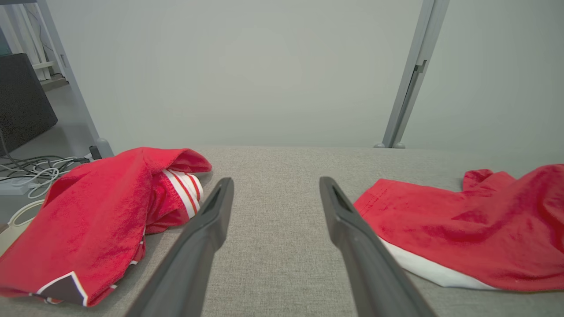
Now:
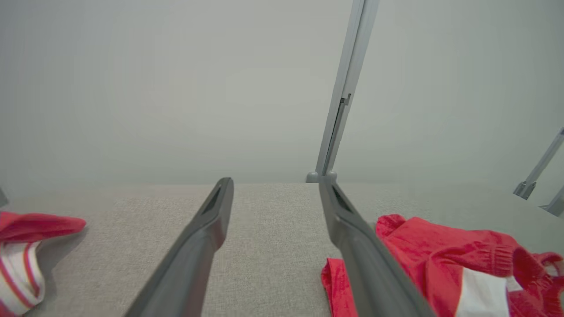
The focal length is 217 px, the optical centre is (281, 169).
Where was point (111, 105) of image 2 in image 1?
[203, 82]
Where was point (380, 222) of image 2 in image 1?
[467, 176]
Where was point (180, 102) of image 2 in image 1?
[259, 76]
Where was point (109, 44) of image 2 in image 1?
[203, 27]
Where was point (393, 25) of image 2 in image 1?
out of view
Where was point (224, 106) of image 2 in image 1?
[297, 78]
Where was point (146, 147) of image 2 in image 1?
[229, 119]
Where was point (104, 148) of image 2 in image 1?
[196, 120]
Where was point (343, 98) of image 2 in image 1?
[417, 66]
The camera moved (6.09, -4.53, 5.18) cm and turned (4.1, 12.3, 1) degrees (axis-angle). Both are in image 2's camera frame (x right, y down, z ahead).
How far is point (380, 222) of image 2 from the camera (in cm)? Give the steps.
Same point in image 1: (467, 176)
Lens distortion: small
Without the rotation = (467, 176) rotated by (-4.1, -12.3, -1) degrees = (399, 187)
Disparity in y = 187 - 222 = -35 px
Pixels from centre = 187 - 169 = 18 px
Depth = (focal length * move down - pixels from centre * move ahead) / disparity = (217 * (-4.53) - 18 * 5.18) / (-35) = (-983.01 - 93.24) / (-35) = -1076.25 / (-35) = 30.8 cm
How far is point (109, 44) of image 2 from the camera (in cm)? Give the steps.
Same point in image 1: (203, 27)
Lens distortion: too large to triangulate
Depth: about 45.8 cm
